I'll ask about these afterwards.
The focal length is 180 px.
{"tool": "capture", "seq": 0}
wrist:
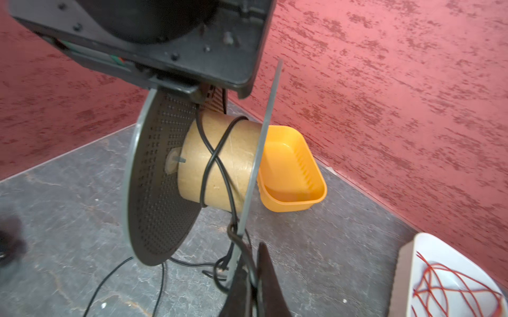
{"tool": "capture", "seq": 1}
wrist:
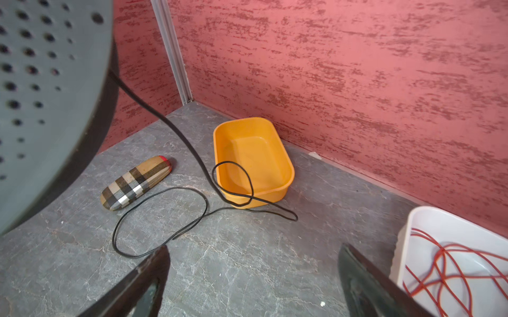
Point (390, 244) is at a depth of 334 mm.
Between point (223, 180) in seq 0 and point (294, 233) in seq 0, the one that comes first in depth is point (223, 180) in seq 0.
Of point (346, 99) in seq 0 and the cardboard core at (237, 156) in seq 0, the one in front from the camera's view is the cardboard core at (237, 156) in seq 0.
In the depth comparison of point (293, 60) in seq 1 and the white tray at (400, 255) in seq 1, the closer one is the white tray at (400, 255) in seq 1.
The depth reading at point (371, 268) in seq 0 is 395 mm.
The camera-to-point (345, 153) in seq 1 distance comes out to 467 mm.
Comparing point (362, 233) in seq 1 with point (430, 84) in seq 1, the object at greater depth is point (362, 233) in seq 1.
